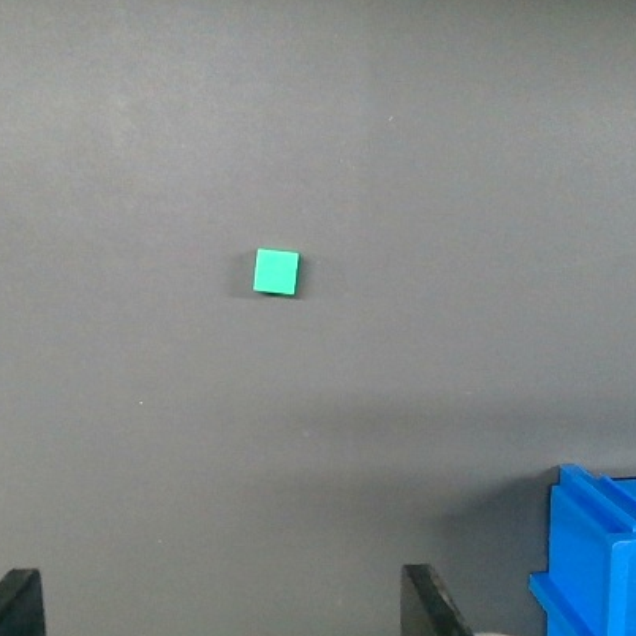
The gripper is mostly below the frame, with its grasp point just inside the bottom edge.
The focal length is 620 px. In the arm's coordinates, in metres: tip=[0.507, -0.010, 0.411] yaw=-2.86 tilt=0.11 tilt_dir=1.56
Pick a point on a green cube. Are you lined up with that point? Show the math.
Green cube: pixel (277, 266)
Where the gripper would land: (265, 358)
Gap right in the image: about 0.013 m
Gap up in the image: about 0.084 m
Image right, in the arm's axes = (cos(yaw), sin(yaw)) = (cos(-2.86), sin(-2.86)) = (-0.961, -0.278)
Image up, in the arm's axes = (-sin(yaw), cos(yaw)) = (0.278, -0.961)
Move = gap right * image right + gap up * image up = 0.013 * (-0.961, -0.278) + 0.084 * (0.278, -0.961) = (0.011, -0.084) m
New position = tip + move = (0.507, -0.010) + (0.011, -0.084) = (0.518, -0.094) m
Length of the move = sqrt(0.011^2 + (-0.084)^2) = 0.085 m
Lined up (within 0.02 m)? 0.085 >= 0.02, so no
